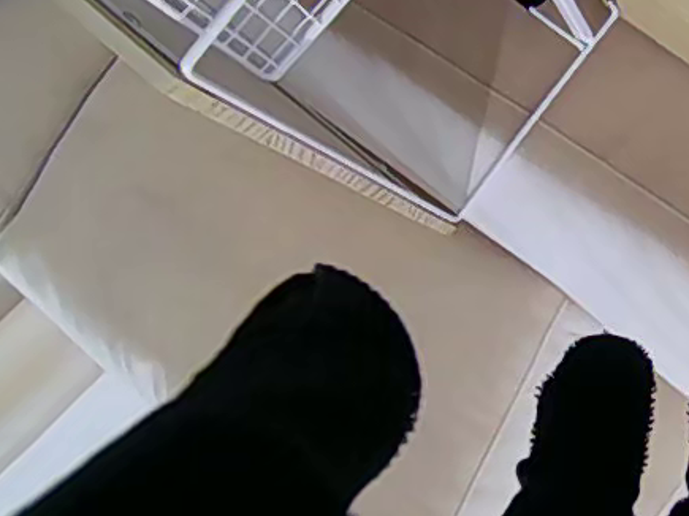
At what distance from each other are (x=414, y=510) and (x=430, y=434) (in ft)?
0.151

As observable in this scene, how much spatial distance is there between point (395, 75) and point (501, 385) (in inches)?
8.98

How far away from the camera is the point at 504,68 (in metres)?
0.588

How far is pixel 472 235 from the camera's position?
56.5 cm

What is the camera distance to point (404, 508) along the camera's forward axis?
0.529m

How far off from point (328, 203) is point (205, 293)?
99mm

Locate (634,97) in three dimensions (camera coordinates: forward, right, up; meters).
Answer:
(0.548, 0.186, 0.108)

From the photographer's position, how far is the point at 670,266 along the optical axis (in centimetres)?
50.8

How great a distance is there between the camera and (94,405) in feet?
2.075

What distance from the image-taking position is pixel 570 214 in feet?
1.775

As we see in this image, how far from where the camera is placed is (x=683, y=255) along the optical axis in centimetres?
50.7

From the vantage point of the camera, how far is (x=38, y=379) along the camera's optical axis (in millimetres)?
652

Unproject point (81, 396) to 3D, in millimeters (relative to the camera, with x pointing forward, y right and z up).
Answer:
(637, -160, -91)

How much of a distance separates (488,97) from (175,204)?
22.3 cm

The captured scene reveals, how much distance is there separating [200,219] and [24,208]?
0.128m

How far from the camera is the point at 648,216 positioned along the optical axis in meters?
0.522

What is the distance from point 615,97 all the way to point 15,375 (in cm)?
43.6

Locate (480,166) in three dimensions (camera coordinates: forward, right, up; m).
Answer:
(0.574, 0.089, 0.061)
